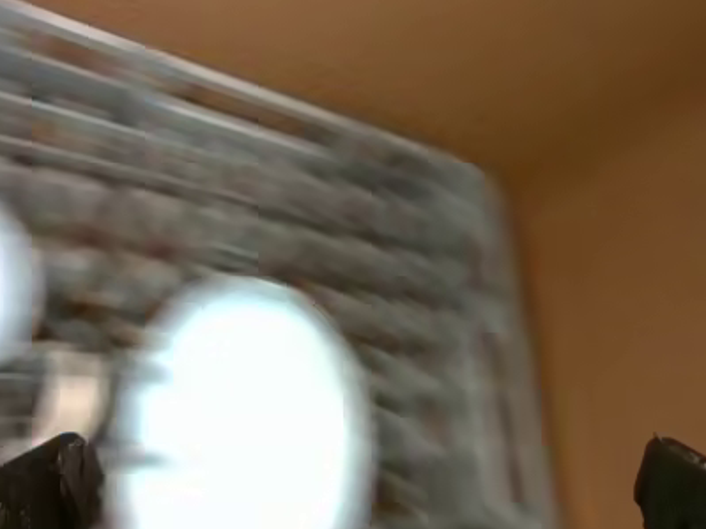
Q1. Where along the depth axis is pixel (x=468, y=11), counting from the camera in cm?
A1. 44.1 cm

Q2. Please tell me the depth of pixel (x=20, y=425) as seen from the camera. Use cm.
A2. 34.6 cm

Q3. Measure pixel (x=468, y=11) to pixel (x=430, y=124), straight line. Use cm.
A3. 13.9 cm

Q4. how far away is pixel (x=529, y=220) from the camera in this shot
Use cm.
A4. 65.4 cm

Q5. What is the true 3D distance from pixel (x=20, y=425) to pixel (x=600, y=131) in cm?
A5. 56.5 cm

